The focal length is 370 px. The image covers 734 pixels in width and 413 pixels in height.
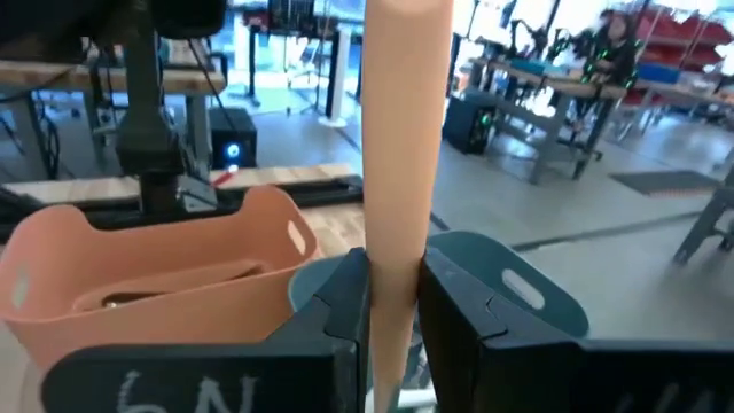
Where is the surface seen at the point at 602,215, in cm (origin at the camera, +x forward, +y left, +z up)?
(283.7, -182.1, -9.1)

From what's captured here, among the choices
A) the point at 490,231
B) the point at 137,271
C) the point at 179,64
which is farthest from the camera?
the point at 490,231

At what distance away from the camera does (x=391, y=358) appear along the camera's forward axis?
0.110 meters

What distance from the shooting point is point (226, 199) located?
651 millimetres

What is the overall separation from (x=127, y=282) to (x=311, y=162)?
255.6 centimetres

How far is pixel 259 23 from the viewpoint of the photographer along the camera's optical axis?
355.3 centimetres

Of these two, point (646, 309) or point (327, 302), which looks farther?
point (646, 309)

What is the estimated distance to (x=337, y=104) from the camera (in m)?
3.847

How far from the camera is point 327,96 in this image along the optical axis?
12.641 ft

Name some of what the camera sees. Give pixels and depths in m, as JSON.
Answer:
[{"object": "orange-handled utensil", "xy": [404, 138], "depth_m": 0.081}]

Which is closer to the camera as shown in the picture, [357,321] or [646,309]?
[357,321]

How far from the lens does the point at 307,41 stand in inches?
150.39

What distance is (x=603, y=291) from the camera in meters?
2.012

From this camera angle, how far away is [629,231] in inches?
105.02

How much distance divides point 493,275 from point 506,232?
210.7 cm

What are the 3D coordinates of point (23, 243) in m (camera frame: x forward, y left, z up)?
(0.356, 0.328, -0.039)

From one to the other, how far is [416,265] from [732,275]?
3226 millimetres

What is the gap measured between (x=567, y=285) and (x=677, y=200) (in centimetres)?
219.2
